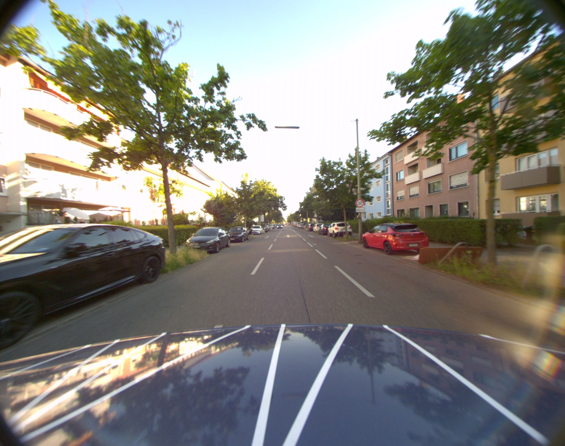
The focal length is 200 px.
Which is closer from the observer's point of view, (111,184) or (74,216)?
(74,216)

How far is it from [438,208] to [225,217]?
2575 cm

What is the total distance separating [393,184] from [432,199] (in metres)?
8.57

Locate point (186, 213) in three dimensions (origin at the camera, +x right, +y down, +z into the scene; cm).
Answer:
(-1539, -179, 3160)

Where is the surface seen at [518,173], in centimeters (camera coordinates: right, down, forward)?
(1681, -368, 1420)

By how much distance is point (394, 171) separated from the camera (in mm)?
29917

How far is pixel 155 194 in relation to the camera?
2389 cm

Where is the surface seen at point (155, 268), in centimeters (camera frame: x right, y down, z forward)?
(-379, 129, 588)

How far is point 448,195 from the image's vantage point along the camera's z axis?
66.2ft

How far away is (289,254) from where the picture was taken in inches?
403

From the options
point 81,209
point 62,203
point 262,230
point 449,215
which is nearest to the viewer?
point 62,203

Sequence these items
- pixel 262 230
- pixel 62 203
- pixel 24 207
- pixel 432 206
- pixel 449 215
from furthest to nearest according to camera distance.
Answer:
pixel 262 230 > pixel 432 206 > pixel 449 215 > pixel 62 203 > pixel 24 207

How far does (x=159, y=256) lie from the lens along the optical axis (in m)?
6.01

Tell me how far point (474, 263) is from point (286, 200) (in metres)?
46.7

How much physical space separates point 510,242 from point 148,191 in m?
30.9

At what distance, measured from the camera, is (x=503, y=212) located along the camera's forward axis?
1498cm

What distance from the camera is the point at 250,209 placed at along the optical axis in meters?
22.9

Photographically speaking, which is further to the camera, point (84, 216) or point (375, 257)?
point (84, 216)

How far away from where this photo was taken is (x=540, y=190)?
42.0ft

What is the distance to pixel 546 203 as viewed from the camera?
12.6 metres

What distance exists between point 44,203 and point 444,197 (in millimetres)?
33841

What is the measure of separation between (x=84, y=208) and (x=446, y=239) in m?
26.0
